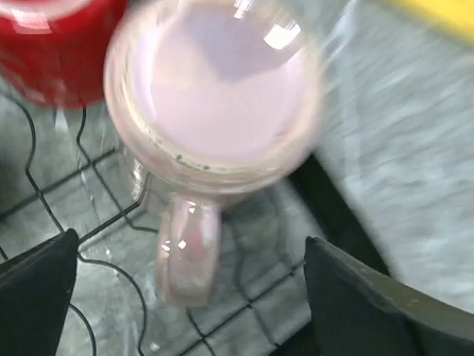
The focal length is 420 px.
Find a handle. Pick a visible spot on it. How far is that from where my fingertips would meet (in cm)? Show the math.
Where the fingertips would meet: at (190, 244), depth ≈ 14.9 cm
Handle: at (188, 250), depth ≈ 16.3 cm
Ahead = object depth - fingertip depth = 16.3 - 14.9 = 1.4 cm
Right of the fingertips ≈ -0.1 cm
Down from the fingertips ≈ 0.4 cm
Straight-line distance = √(ahead² + right² + down²) = √(1.4² + (-0.1)² + 0.4²) = 1.5 cm
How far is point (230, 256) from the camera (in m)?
0.280
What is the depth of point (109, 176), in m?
0.277
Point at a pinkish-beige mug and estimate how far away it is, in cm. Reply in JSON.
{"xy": [214, 70], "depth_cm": 15.2}
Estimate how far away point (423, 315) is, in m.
0.078
